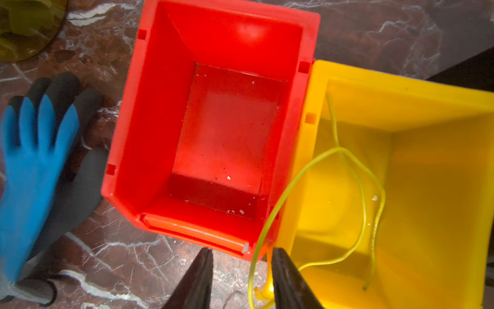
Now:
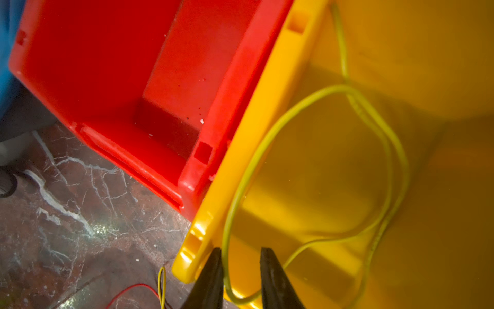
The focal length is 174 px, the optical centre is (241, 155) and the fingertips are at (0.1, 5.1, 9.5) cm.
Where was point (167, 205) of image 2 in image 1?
[215, 254]
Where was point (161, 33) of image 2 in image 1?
[181, 119]
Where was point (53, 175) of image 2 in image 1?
[94, 265]
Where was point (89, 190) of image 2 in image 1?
[135, 267]
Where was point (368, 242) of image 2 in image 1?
[370, 233]
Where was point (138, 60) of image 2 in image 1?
[169, 146]
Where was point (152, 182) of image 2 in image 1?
[212, 241]
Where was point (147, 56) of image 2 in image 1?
[174, 140]
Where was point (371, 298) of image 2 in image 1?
[384, 264]
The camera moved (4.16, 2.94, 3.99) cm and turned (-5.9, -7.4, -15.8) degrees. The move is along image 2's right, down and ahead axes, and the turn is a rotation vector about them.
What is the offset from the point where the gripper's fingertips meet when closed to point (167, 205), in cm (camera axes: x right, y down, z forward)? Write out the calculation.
In image 1: (215, 254)
Lens distortion: small
Corrected for the turn = (215, 254) rotated by (5.9, 7.4, 15.8) degrees = (216, 223)
Disparity in x = 216 − 167 = 49 px
Pixels from centre = 216 − 241 = -25 px
Depth = (focal length × move right − pixels from centre × move ahead) / disparity = (174 × 4.16 − (-25) × 3.99) / 49 = (723.84 − (-99.75)) / 49 = 823.59 / 49 = 16.8 cm
Right of the camera ≈ -7.2 cm
Down from the camera ≈ 4.5 cm
From the fingertips = (right, down, depth) − fingertips = (-7.2, 4.5, 16.8) − (0.1, 5.1, 9.5) = (-7.3, -0.6, 7.3) cm
Between the fingers? no
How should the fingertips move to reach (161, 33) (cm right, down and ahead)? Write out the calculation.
In image 1: (181, 119)
Lens distortion: small
Corrected for the turn = (181, 119) rotated by (5.9, 7.4, 15.8) degrees = (218, 89)
Disparity in x = 218 − 161 = 57 px
Pixels from centre = 218 − 241 = -23 px
Depth = (focal length × move right − pixels from centre × move ahead) / disparity = (174 × 4.16 − (-23) × 3.99) / 57 = (723.84 − (-91.77)) / 57 = 815.61 / 57 = 14.3 cm
Right of the camera ≈ -6.6 cm
Down from the camera ≈ -9.4 cm
From the fingertips = (right, down, depth) − fingertips = (-6.6, -9.4, 14.3) − (0.1, 5.1, 9.5) = (-6.7, -14.5, 4.8) cm
Between the fingers? no
